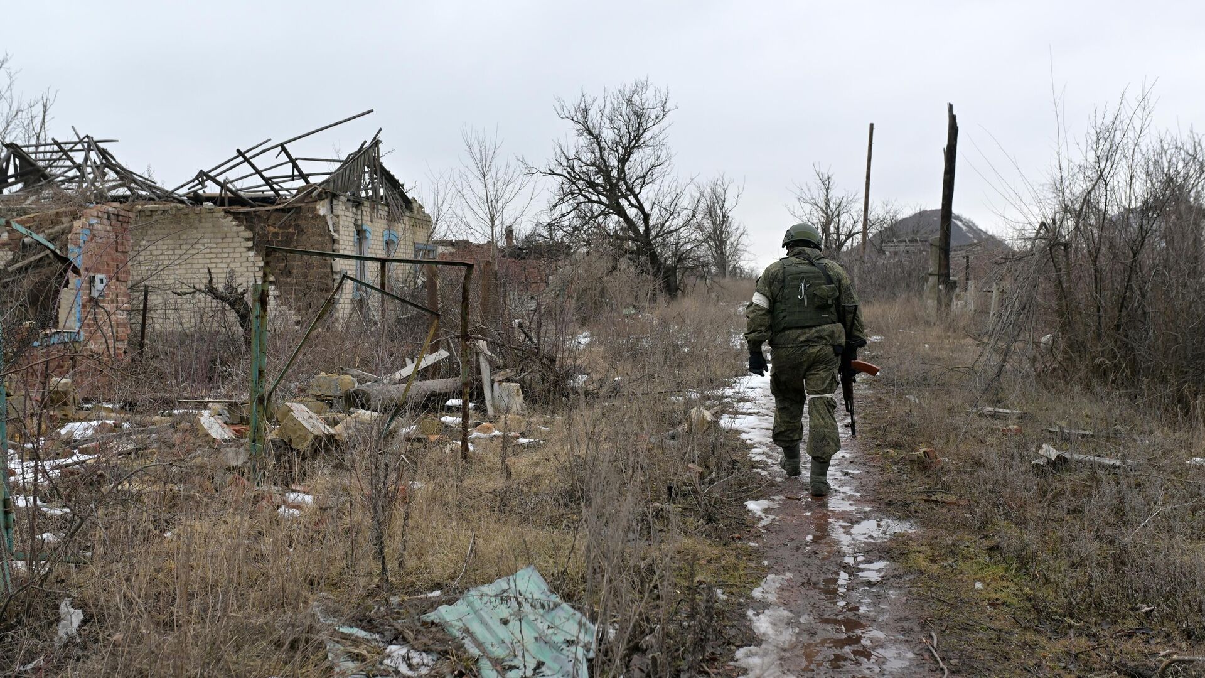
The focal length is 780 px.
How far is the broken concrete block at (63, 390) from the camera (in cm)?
756.6
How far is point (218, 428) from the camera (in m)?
5.914
